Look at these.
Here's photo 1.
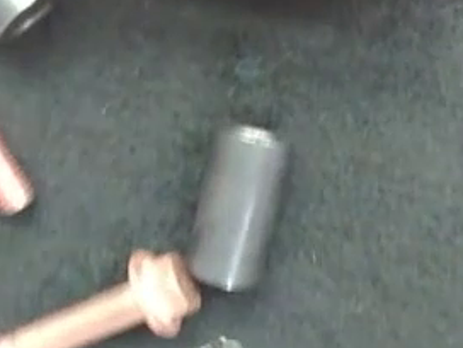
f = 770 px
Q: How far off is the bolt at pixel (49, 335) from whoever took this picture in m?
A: 0.184 meters.
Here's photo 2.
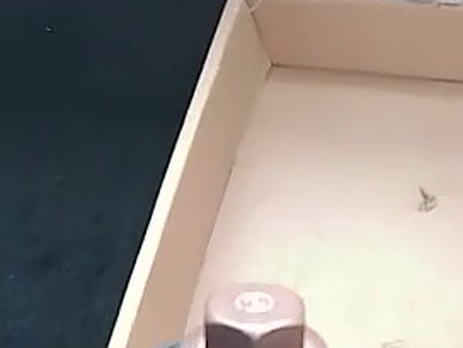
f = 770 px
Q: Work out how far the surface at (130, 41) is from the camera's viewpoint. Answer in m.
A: 0.354 meters.
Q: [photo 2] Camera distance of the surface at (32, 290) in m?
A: 0.305 meters.
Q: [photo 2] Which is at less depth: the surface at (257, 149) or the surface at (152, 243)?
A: The surface at (152, 243).
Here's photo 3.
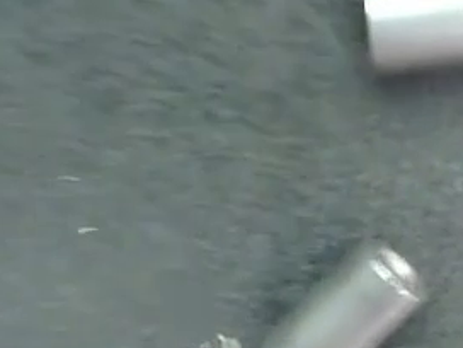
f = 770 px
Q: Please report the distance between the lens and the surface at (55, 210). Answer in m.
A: 0.182 meters.
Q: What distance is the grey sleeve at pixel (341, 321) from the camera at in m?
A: 0.171 meters.
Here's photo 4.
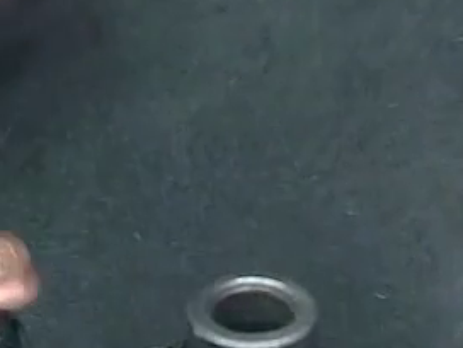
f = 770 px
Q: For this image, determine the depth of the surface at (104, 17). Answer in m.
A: 0.215 meters.
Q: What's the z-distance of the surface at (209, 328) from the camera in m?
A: 0.110 meters.
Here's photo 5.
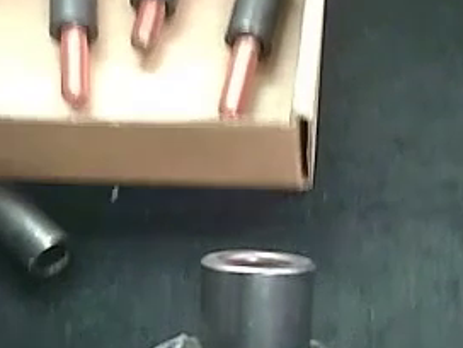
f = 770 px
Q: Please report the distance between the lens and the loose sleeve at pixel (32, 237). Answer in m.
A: 0.251 meters.
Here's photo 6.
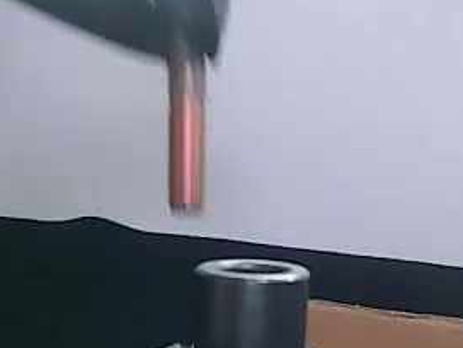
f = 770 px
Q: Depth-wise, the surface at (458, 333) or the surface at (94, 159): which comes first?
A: The surface at (458, 333).
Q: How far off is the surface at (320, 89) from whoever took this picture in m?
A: 0.463 meters.
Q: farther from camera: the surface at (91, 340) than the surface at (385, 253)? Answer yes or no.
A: No.
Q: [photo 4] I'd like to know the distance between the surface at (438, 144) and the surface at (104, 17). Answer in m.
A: 0.095 meters.
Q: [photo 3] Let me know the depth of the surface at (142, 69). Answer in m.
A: 0.169 meters.
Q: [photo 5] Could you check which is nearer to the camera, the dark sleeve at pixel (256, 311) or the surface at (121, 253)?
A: The dark sleeve at pixel (256, 311).
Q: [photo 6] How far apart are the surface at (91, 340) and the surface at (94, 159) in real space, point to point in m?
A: 0.157 meters.
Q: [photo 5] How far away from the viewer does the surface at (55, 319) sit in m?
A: 0.258 meters.
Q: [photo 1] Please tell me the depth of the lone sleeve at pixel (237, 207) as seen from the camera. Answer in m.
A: 0.176 meters.
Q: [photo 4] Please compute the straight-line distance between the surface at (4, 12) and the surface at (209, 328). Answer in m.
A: 0.140 meters.
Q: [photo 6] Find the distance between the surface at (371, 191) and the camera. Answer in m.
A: 0.471 meters.
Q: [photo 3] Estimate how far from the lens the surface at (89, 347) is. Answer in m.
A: 0.191 meters.
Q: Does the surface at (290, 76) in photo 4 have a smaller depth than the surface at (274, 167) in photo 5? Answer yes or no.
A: Yes.
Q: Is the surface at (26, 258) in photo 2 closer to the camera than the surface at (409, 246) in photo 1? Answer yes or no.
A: No.
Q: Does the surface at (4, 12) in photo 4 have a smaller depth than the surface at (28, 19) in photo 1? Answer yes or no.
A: No.
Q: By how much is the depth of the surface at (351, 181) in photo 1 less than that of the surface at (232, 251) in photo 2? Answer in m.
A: 0.107 meters.
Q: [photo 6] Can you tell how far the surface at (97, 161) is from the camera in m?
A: 0.532 meters.
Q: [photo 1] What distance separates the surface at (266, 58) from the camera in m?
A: 0.178 meters.
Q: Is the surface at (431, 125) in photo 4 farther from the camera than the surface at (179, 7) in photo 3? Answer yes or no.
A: Yes.
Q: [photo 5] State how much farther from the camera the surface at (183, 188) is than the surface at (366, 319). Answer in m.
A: 0.038 meters.
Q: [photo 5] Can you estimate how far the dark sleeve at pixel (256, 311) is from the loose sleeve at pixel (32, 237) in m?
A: 0.149 meters.
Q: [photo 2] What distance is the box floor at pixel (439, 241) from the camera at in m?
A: 0.274 meters.
